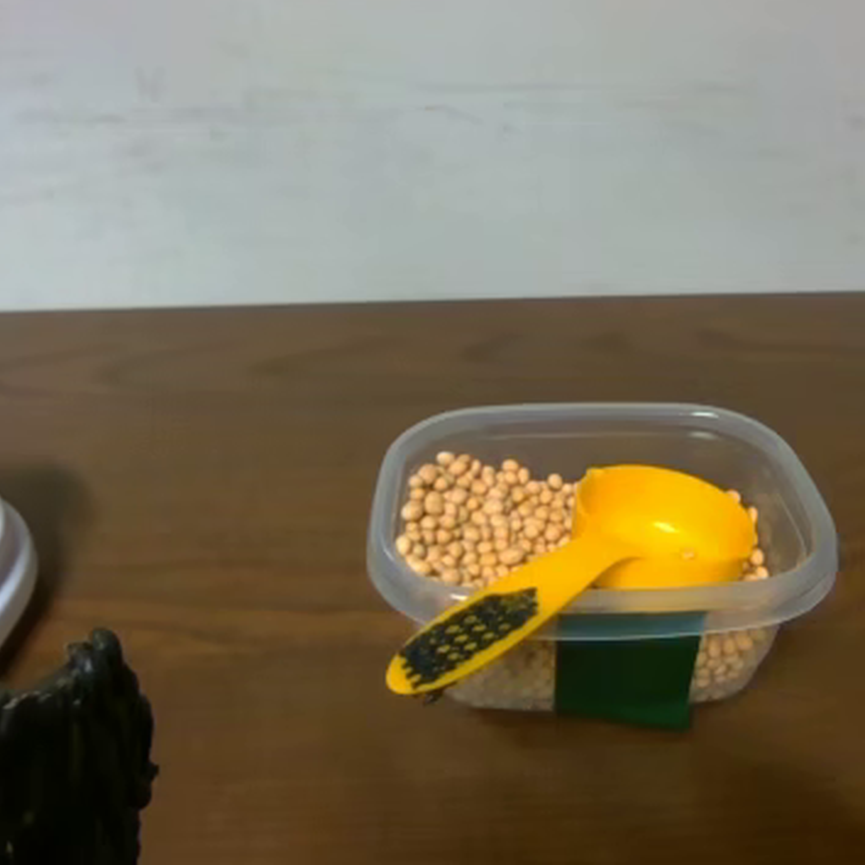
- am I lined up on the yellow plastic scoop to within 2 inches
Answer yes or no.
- No.
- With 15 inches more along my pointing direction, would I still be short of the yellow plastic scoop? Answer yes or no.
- No.
